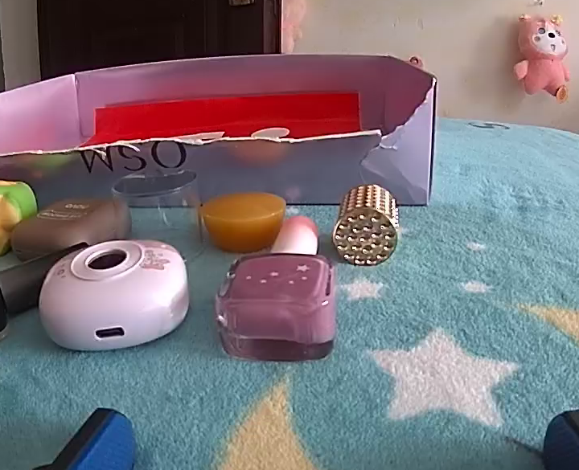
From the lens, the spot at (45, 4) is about 124.1 centimetres away.
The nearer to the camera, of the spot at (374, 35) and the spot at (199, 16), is the spot at (199, 16).
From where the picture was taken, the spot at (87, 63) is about 124.4 centimetres away.
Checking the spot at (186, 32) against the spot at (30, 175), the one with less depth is the spot at (30, 175).
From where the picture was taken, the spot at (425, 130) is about 23.3 centimetres away.
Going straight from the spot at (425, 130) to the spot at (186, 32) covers 99.5 centimetres.
